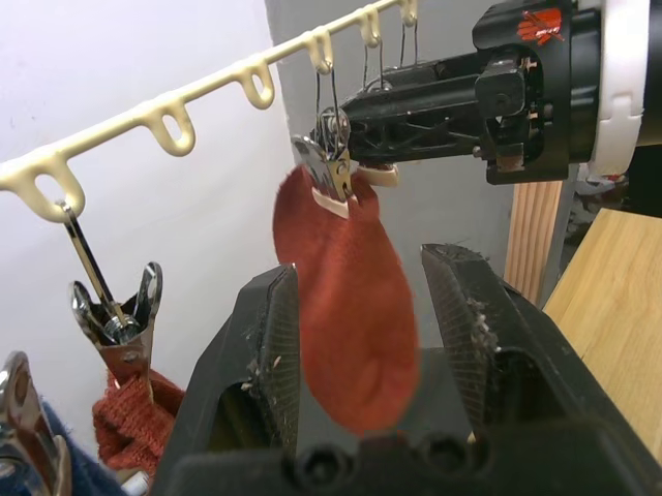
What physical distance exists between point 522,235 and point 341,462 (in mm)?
472

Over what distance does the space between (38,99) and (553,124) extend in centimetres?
68.7

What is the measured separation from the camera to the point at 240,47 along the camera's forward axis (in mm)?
762

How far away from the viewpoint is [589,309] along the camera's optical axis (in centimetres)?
39.7

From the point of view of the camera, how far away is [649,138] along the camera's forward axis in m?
0.120

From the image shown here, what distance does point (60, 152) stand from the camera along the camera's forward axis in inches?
3.87

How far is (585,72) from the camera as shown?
115 millimetres

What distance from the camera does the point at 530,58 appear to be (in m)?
0.121

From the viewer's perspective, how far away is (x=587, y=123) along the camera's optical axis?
0.398ft

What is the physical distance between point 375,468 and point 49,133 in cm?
71.6

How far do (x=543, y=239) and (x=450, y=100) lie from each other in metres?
0.387

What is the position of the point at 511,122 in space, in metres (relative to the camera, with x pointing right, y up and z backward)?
(0.058, 0.042, -0.128)

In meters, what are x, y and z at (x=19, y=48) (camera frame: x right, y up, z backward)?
(-0.427, 0.280, -0.535)

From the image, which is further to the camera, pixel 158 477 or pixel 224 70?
pixel 224 70

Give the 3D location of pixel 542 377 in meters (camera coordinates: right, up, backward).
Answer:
(0.033, -0.020, -0.064)

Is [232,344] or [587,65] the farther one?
[587,65]

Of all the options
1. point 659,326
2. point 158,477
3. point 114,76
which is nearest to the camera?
point 158,477

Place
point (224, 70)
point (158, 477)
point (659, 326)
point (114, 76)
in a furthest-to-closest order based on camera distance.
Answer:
point (114, 76)
point (659, 326)
point (224, 70)
point (158, 477)

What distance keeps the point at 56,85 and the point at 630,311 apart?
30.78 inches

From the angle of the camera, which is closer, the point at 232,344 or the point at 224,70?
the point at 232,344

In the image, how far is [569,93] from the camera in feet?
0.389

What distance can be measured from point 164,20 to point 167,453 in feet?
2.506

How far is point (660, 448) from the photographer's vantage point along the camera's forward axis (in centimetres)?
27.8
